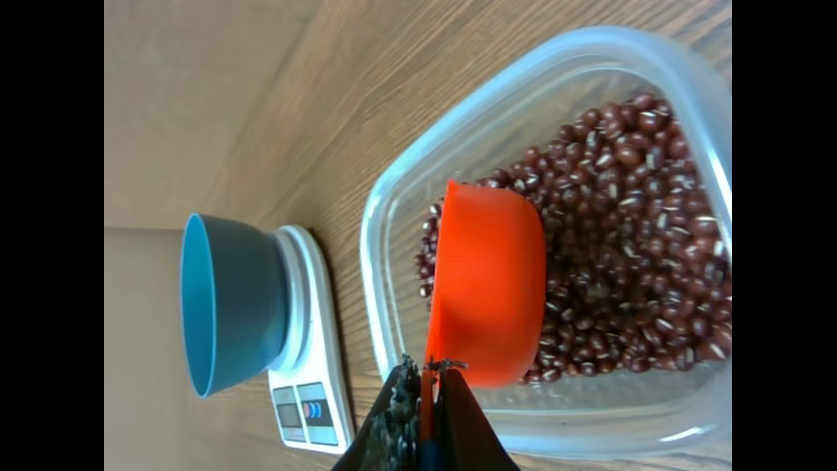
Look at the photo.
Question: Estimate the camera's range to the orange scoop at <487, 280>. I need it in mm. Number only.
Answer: 117

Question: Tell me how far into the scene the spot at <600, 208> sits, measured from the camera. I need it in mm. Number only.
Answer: 149

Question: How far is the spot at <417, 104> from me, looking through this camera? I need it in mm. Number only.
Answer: 298

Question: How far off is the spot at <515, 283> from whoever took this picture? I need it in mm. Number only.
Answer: 118

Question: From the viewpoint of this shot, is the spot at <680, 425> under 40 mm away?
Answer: No.

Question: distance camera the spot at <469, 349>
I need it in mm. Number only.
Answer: 116

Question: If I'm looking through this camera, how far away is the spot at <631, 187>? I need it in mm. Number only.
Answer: 139

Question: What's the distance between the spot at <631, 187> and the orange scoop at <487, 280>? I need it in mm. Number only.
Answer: 64

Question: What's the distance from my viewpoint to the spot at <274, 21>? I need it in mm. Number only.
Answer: 458

